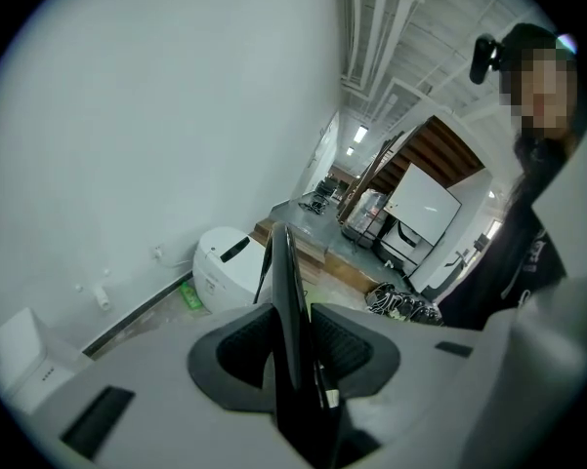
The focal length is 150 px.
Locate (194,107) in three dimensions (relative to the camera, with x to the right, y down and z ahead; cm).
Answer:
(-40.5, -52.3, 41.7)

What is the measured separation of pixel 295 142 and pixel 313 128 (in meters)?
0.553

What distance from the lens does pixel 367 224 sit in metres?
2.668

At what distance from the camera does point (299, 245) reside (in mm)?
1987

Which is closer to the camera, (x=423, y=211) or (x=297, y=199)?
(x=423, y=211)

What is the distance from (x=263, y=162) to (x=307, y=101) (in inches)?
33.81

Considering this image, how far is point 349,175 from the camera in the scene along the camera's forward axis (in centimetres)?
579.5

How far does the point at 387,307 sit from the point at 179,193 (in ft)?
8.023

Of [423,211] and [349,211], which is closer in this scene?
[423,211]

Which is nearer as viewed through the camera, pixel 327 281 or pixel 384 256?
pixel 327 281

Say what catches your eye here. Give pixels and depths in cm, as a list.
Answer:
- chair (324, 188): 586.9 cm

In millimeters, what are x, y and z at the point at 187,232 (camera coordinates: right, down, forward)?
(-660, -9, 794)

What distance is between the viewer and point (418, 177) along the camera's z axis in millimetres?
1887

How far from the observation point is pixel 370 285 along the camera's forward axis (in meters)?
1.956

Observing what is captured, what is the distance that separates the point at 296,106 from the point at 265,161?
2.029 feet

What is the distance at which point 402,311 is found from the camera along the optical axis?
1.679 meters

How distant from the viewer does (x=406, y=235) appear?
96.98 inches

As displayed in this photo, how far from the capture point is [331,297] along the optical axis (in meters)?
1.678
